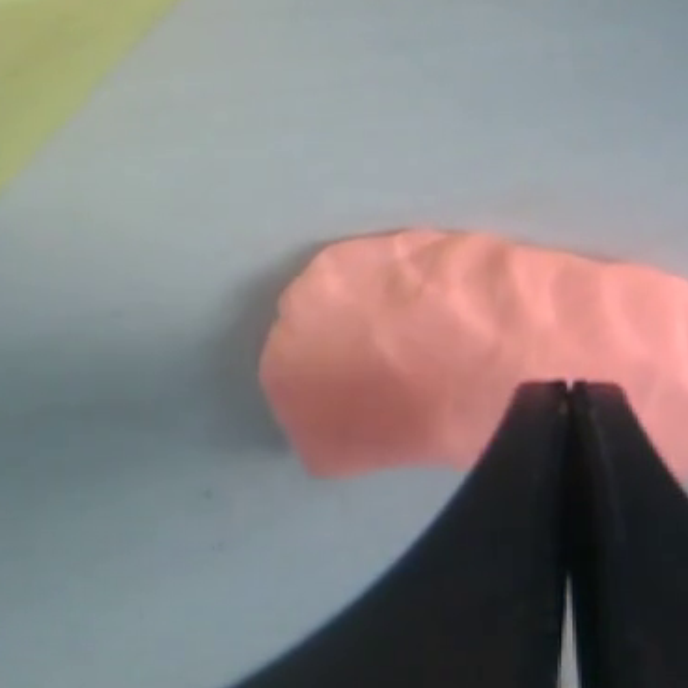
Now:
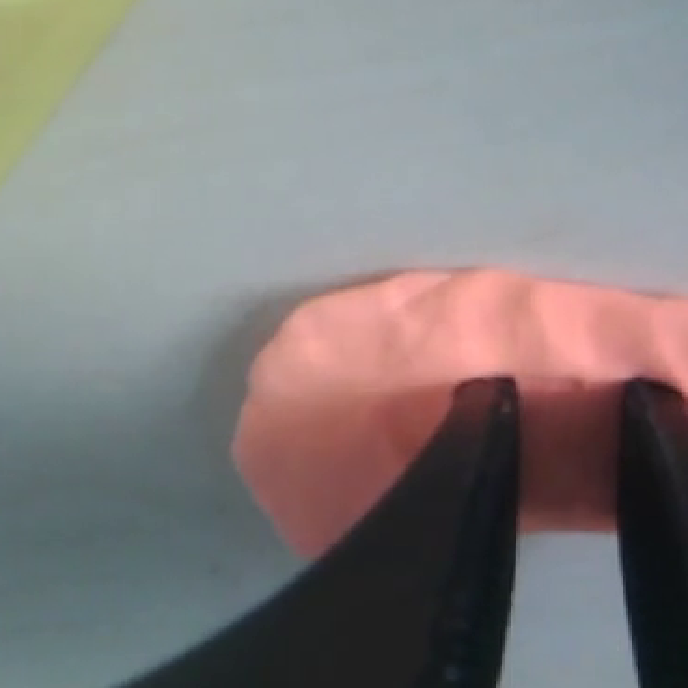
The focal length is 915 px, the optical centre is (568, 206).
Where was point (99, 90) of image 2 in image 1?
[145, 61]
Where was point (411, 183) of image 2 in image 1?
[408, 155]
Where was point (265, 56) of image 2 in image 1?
[292, 41]
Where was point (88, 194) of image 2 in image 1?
[125, 151]
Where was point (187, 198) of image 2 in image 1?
[213, 159]
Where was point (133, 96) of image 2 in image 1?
[174, 68]
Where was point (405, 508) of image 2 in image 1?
on the gripper
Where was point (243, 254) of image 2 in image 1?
[258, 210]
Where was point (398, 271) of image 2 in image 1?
[391, 230]
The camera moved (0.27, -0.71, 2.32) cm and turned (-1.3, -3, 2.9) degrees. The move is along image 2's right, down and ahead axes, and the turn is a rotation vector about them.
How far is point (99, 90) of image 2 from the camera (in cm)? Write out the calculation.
Match in image 1: (145, 61)
Lens distortion: small
Without the rotation = (145, 61) rotated by (1.3, 3, -2.9) degrees = (193, 63)
Shift in x = 193 - 99 = 94 px
Pixels from centre = 193 - 568 = -375 px
Depth = (focal length * move right - pixels from centre * move ahead) / shift = (915 * 0.27 - (-375) * 2.32) / 94 = (247.05 - (-870)) / 94 = 1117.05 / 94 = 11.9 cm
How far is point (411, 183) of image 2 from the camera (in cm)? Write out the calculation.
Match in image 1: (408, 155)
Lens distortion: small
Without the rotation = (408, 155) rotated by (1.3, 3, -2.9) degrees = (454, 142)
Shift in x = 454 - 411 = 43 px
Pixels from centre = 454 - 568 = -114 px
Depth = (focal length * move right - pixels from centre * move ahead) / shift = (915 * 0.27 - (-114) * 2.32) / 43 = (247.05 - (-264.48)) / 43 = 511.53 / 43 = 11.9 cm
